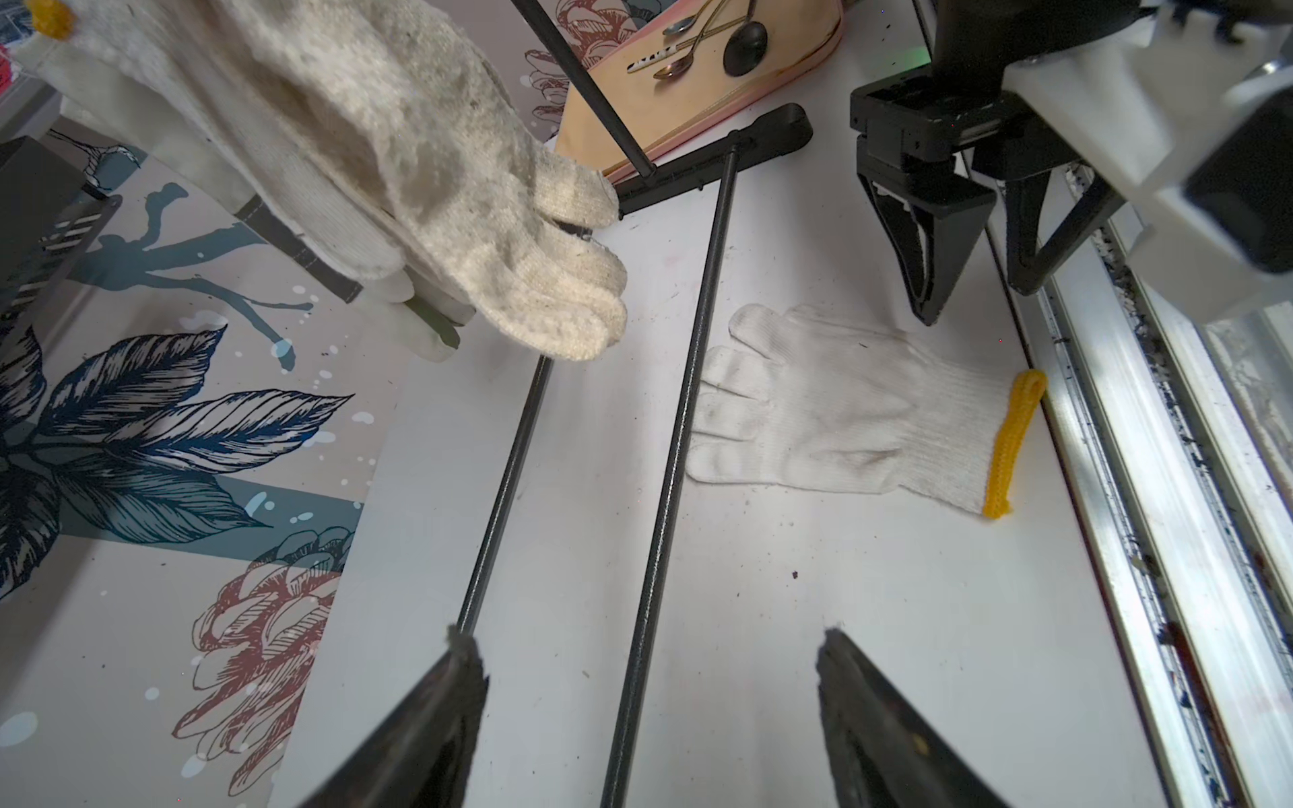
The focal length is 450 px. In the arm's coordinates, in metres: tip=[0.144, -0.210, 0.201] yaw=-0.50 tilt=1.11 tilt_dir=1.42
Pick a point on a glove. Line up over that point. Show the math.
Glove: at (842, 411)
Going straight down, the gripper lands at: (860, 667)
Error right in the picture ~ 0.022 m (measured in the arm's xy plane; from this camera angle, the point appears left of the landing spot)
Error up in the picture ~ 0.131 m
Picture right, in the arm's axes = (cos(yaw), sin(yaw)) = (cos(-0.50), sin(-0.50)) = (0.878, -0.479)
Picture up, in the arm's axes = (-sin(yaw), cos(yaw)) = (0.479, 0.878)
Move = error right * picture right + error up * picture up = 0.022 * (0.878, -0.479) + 0.131 * (0.479, 0.878) = (0.082, 0.104) m
New position = tip + move = (0.144, -0.210) + (0.082, 0.104) = (0.226, -0.106) m
Length of the move = sqrt(0.082**2 + 0.104**2) = 0.132 m
Already lined up (within 0.02 m)? 0.132 >= 0.02, so no
